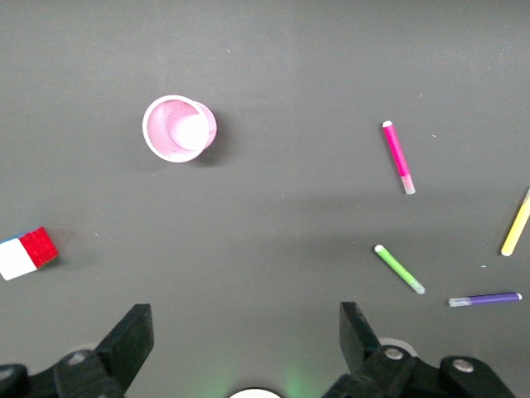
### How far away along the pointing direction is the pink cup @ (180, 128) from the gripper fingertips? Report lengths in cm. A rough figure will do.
38 cm more.

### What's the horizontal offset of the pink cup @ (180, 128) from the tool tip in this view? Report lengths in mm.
Roughly 133 mm to the left for the pink cup @ (180, 128).

